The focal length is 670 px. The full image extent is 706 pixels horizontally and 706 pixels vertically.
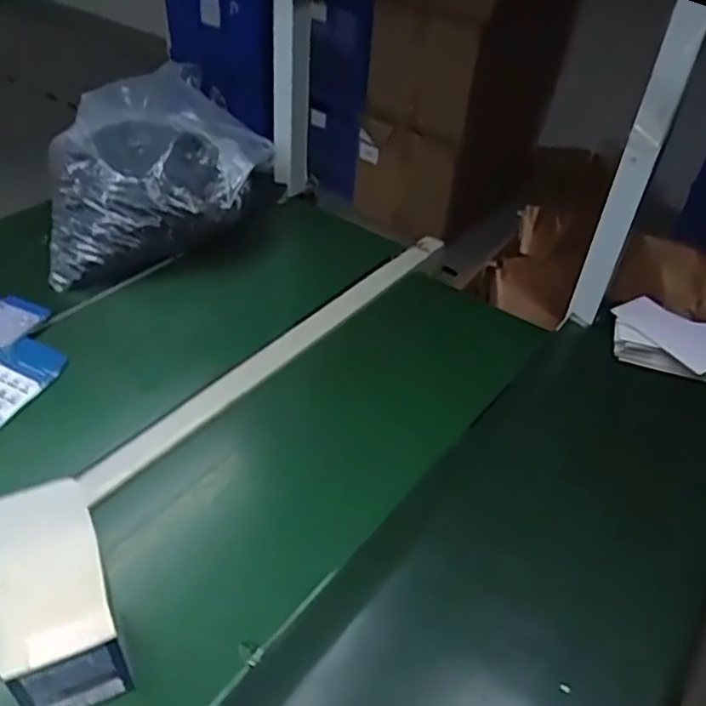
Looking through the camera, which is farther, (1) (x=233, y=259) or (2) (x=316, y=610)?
(1) (x=233, y=259)

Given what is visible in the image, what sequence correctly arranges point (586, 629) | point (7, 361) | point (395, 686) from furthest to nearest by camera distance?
point (7, 361) → point (586, 629) → point (395, 686)

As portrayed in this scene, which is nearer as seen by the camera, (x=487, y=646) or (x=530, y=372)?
(x=487, y=646)

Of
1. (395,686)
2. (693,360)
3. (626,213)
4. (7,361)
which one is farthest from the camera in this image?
(626,213)

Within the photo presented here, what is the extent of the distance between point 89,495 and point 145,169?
46.5 cm

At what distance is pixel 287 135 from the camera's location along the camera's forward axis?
1.078 meters

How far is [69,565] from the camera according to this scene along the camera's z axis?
52.4 centimetres

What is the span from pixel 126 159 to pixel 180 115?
10.5cm

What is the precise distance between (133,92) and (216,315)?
365mm

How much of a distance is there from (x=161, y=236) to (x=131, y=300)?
0.355ft

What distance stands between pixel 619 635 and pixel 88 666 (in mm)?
497

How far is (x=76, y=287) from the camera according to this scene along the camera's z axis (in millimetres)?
928

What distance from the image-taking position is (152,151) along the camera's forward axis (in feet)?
3.135

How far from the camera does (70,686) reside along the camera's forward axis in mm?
520

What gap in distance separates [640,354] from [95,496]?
0.723m

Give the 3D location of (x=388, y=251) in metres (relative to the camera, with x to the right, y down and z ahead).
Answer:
(0.057, -0.164, 1.078)

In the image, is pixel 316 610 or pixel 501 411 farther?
pixel 501 411

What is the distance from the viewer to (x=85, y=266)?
3.024 ft

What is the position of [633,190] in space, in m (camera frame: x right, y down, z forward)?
(0.433, -0.250, 1.034)

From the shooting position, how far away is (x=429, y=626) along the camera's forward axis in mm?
610

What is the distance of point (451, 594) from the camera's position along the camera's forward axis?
2.116 ft

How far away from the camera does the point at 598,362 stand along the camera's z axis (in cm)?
96.2

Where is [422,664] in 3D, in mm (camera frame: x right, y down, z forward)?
(60, 272, 583)
